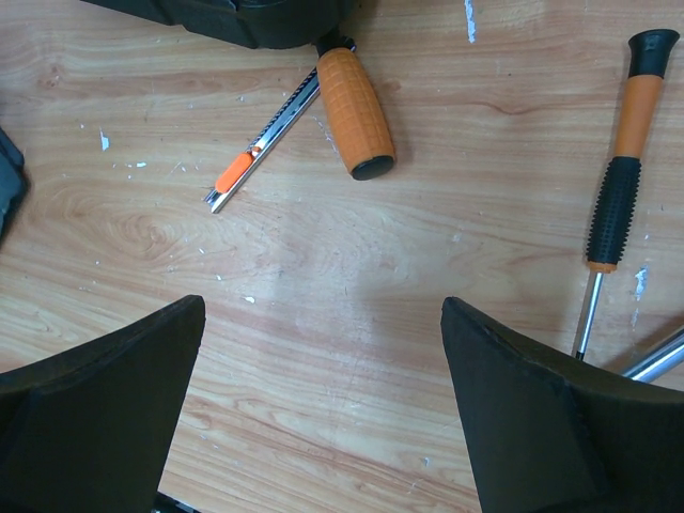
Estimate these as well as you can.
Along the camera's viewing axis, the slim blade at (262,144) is 238 millimeters out.
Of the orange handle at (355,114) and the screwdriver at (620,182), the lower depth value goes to the screwdriver.
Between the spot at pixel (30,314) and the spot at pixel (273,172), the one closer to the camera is the spot at pixel (273,172).
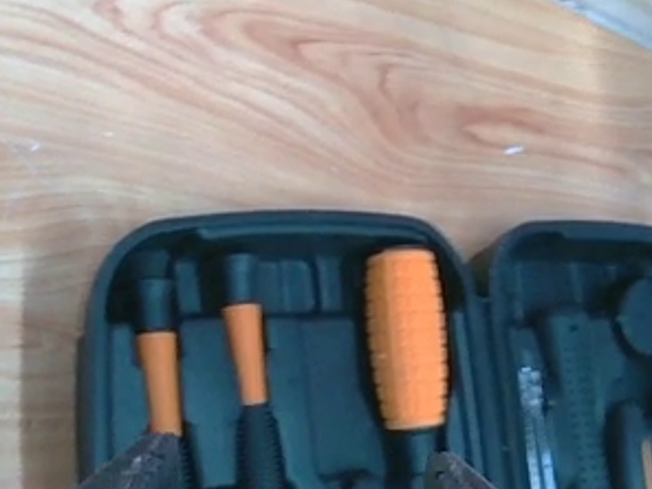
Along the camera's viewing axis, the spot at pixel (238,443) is 261 millimeters out.
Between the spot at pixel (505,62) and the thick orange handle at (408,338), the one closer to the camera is the thick orange handle at (408,338).
